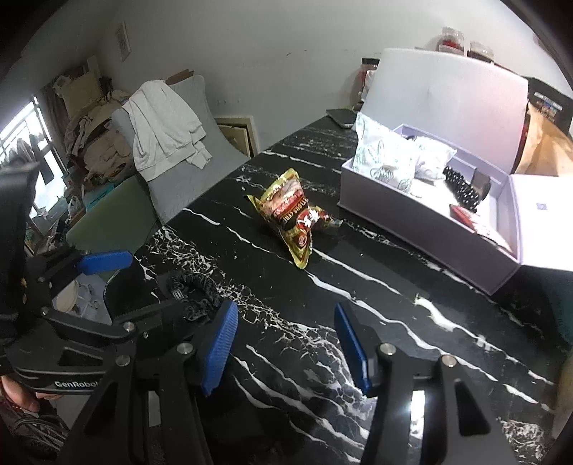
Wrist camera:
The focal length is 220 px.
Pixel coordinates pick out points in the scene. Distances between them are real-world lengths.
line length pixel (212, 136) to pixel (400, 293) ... 0.961 m
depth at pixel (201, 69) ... 0.776 m
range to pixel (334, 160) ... 0.344 m
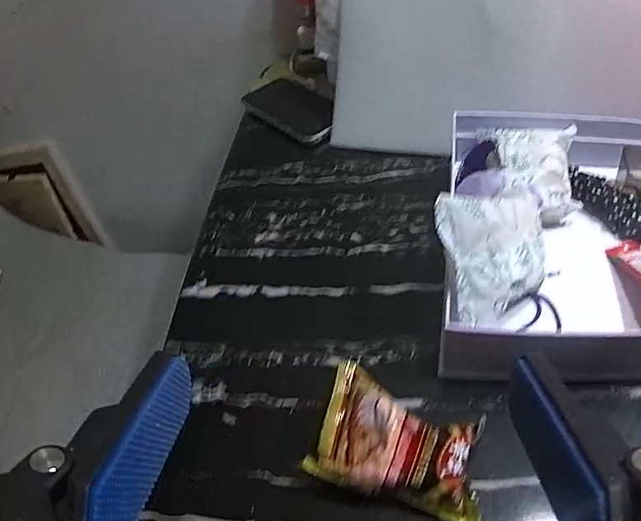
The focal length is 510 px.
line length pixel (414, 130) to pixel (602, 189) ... 0.186 m
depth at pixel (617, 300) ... 0.324 m
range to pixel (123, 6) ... 0.620 m
